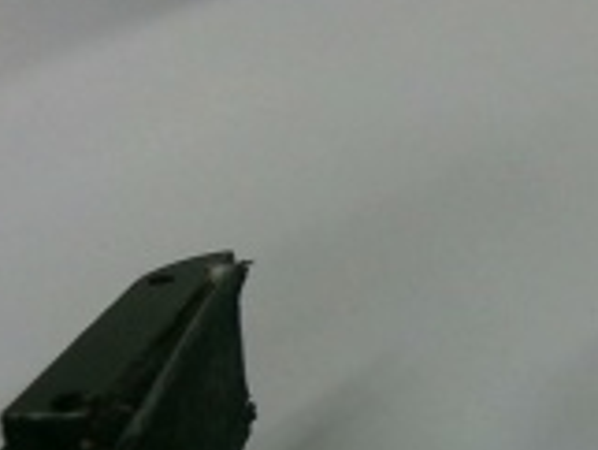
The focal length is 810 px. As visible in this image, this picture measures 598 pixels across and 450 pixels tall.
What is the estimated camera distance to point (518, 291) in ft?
0.412

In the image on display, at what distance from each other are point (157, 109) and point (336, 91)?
33 mm

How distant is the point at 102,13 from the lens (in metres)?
0.175

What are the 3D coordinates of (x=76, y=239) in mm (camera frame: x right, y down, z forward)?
(-35, 3, 141)

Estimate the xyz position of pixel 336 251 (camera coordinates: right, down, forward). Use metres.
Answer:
(0.007, 0.004, 0.134)

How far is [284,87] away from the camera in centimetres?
15.7

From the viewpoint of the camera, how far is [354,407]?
0.118m

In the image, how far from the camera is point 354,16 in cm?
16.8

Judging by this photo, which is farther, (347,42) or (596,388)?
(347,42)

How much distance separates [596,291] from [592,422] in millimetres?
23

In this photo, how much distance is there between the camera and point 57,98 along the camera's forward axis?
0.162 meters

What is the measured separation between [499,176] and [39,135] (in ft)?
0.272

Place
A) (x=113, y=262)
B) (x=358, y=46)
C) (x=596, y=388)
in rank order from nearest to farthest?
(x=596, y=388), (x=113, y=262), (x=358, y=46)

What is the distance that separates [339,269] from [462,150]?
33mm

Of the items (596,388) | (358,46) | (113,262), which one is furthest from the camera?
(358,46)

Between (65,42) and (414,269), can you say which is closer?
(414,269)

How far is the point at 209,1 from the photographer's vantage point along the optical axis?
175 millimetres

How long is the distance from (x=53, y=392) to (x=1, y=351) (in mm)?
66

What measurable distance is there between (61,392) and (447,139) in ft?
0.311

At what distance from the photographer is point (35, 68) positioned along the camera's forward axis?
167 millimetres

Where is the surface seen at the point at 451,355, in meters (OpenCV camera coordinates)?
(0.023, 0.020, 0.120)

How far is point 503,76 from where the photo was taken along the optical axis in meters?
0.154

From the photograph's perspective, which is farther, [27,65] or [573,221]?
[27,65]
